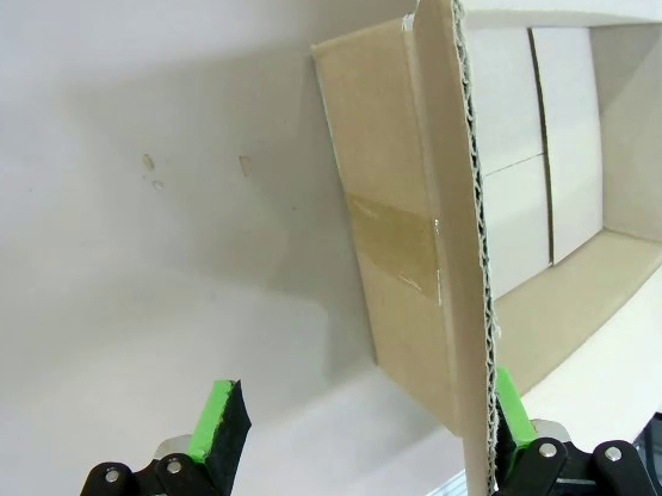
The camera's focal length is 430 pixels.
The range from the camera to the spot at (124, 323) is 242 millimeters.
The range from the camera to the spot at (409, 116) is 189 millimeters.
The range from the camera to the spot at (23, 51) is 176 millimeters.
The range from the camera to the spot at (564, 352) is 300 millimeters.
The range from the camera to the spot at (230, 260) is 265 millimeters.
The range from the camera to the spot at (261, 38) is 239 millimeters.
